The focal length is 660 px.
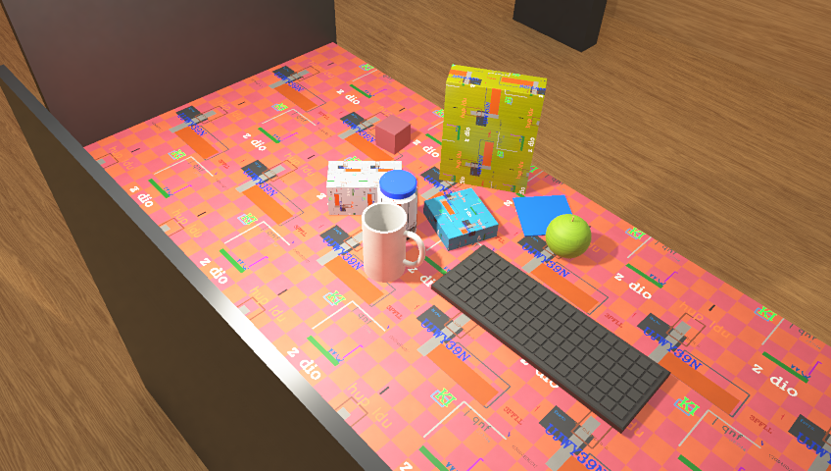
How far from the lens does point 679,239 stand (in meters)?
2.320

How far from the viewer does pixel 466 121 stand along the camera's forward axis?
1.159m

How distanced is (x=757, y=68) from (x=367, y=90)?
2430mm

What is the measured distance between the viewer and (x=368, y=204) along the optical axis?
1174 mm

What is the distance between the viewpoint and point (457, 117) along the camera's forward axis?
1.158m

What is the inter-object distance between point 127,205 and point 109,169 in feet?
1.359

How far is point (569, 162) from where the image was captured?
2.605 meters

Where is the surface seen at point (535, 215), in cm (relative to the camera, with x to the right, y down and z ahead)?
(21.8, -3.6, 120.1)

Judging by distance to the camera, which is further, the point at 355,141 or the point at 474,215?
the point at 355,141

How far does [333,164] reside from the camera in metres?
1.185

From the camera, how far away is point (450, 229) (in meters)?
1.129

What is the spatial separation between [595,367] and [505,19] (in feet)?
9.148

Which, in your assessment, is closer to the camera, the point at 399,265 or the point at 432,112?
the point at 399,265

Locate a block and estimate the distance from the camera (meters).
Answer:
[393,133], 1.282 meters

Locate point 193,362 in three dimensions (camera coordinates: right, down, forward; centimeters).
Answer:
(-35.9, 20.5, 107.1)

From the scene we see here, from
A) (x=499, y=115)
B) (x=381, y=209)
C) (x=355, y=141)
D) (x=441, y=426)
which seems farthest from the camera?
(x=355, y=141)

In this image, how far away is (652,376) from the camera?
0.951 meters

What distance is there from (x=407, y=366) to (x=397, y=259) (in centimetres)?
17.6

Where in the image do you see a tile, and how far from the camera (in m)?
[539, 212], 1.207 m
